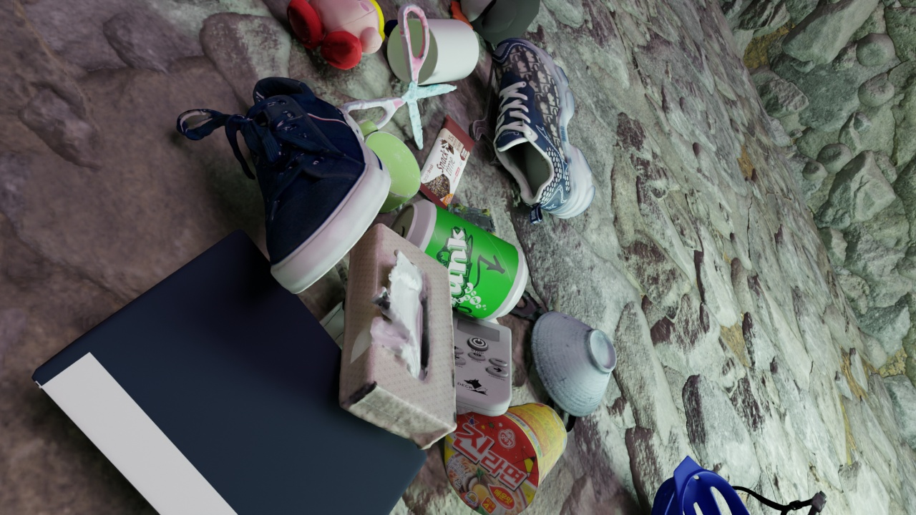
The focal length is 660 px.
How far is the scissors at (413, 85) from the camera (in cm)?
74.8
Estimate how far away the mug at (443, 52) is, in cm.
84.9
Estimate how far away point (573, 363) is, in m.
0.780
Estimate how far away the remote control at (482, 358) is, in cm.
64.9
